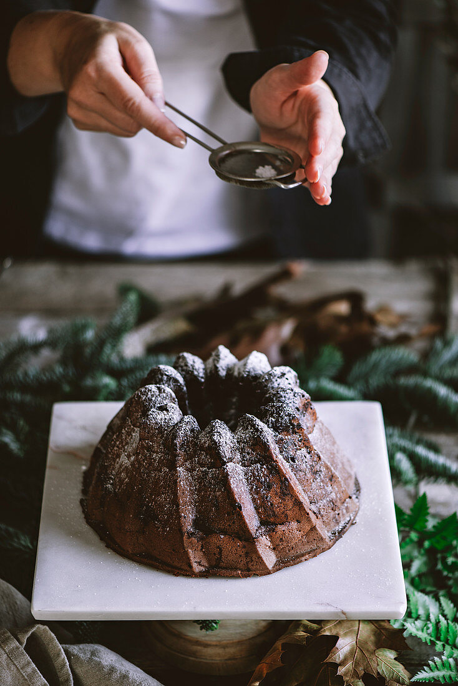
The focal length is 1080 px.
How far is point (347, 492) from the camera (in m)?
0.961
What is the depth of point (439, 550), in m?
1.039
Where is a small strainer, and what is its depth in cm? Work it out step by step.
Position in the image: (249, 161)
Endpoints: (165, 103), (306, 180)
Size in pixels = √((306 − 165)² + (180 − 103)²) = 161 px
Actual size ≈ 13.9 cm
Depth = focal length × actual size ÷ size in pixels = 1080 × 13.9 ÷ 161 = 93.2 cm
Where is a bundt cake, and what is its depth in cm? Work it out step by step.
Position in the image: (219, 471)
Endpoints: (88, 469), (354, 473)
Size in pixels = √((354 − 88)² + (473 − 469)²) = 266 px
Actual size ≈ 22.7 cm
Depth = focal length × actual size ÷ size in pixels = 1080 × 22.7 ÷ 266 = 92.2 cm
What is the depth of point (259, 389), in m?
0.971
